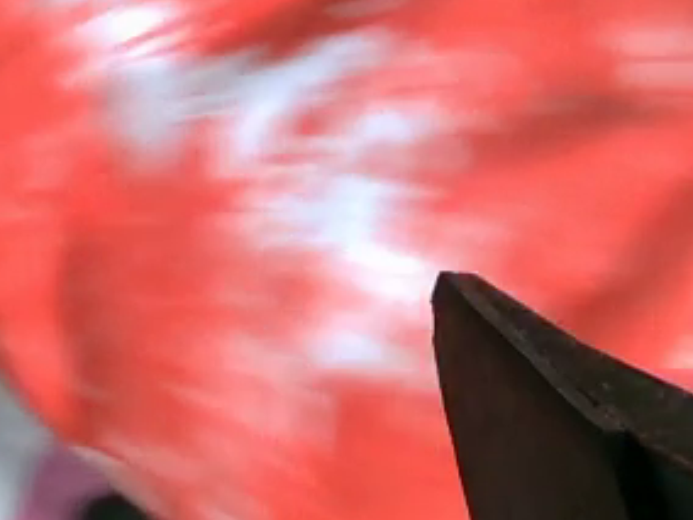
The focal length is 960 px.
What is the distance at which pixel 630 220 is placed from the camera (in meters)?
0.289

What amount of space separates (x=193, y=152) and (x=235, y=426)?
0.232 ft

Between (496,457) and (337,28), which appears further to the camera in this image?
(337,28)

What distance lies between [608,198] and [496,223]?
0.038m

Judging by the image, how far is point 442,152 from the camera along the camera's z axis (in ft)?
0.893

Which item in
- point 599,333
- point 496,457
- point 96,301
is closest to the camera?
point 496,457

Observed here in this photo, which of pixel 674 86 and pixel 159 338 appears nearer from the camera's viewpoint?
pixel 159 338

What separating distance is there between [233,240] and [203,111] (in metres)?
0.036

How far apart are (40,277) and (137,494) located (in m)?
0.058

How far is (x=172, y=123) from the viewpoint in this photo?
0.246 metres

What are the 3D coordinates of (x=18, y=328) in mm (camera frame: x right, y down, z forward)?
(-80, 17, 228)

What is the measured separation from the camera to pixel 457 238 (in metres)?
0.267

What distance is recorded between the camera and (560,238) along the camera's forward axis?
28.0cm

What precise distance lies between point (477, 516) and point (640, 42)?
0.708ft

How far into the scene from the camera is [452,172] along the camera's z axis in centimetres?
27.1

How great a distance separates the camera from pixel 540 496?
0.103 metres

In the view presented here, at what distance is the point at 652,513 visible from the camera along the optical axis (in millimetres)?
77

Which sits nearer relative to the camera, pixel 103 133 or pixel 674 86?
pixel 103 133

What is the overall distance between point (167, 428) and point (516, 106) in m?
0.137

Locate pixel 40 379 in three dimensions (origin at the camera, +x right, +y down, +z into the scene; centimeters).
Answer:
(-7.6, 3.0, 23.1)

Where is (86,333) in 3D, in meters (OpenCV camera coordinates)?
(-0.064, 0.018, 0.231)

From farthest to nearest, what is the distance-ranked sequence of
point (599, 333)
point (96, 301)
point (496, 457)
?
point (599, 333)
point (96, 301)
point (496, 457)

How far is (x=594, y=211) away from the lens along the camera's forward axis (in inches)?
11.25
